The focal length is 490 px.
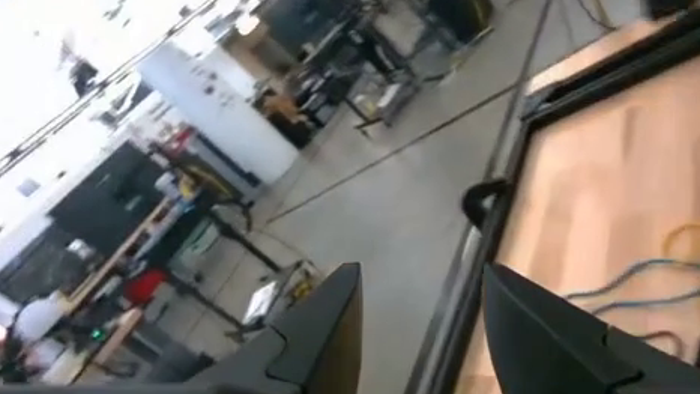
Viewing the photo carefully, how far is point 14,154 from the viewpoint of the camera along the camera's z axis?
4539 millimetres

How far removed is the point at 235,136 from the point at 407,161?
8.180 ft

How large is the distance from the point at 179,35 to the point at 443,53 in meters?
2.75

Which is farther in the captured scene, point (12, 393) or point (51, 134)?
point (51, 134)

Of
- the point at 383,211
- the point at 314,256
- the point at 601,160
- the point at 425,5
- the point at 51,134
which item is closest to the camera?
the point at 601,160

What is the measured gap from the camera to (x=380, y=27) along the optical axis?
16.486 feet

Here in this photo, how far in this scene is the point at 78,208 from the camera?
294.6 centimetres

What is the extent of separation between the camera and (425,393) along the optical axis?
1.541 ft

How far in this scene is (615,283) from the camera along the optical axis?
16.11 inches

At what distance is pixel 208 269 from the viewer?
17.873 feet

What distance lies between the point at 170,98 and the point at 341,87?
70.83 inches

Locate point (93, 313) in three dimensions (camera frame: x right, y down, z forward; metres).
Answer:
(-1.564, 0.714, 3.057)

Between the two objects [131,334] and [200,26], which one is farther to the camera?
[200,26]

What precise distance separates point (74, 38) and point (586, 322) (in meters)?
5.57

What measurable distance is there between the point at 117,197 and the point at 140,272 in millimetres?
532

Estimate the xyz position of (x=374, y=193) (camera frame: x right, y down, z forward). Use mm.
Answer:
(200, -29, 3817)

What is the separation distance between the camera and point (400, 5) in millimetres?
4857

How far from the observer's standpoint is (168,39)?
5.10 metres

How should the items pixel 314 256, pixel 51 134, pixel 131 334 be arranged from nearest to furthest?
pixel 131 334
pixel 314 256
pixel 51 134

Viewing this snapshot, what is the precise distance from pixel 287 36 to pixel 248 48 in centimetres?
55.5

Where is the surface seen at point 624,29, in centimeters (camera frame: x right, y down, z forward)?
(40.8, -24.9, 69.5)

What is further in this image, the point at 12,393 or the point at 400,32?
the point at 400,32

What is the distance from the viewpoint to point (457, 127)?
11.537 ft
